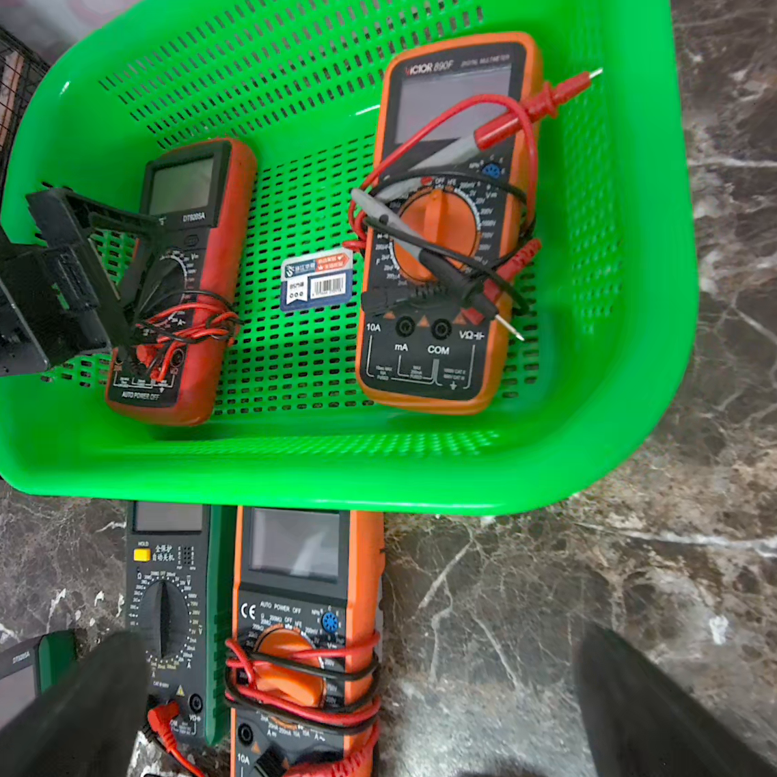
Suppose you tipped the photo onto its side so its top edge faced right. Which of the green-cased meter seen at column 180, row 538 or the orange multimeter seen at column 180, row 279 would sit nearer the left edge?
the green-cased meter
After mirroring the image left-to-right, is the bright green basket seen at column 262, row 65 on the left or right side?
right
Which side of the orange multimeter do I put my fingers on to slide it farther from the gripper, left or right, in the camera view?
right
If I crop the image to keep only what lies right of the gripper, will the orange multimeter still be in the crop?
no
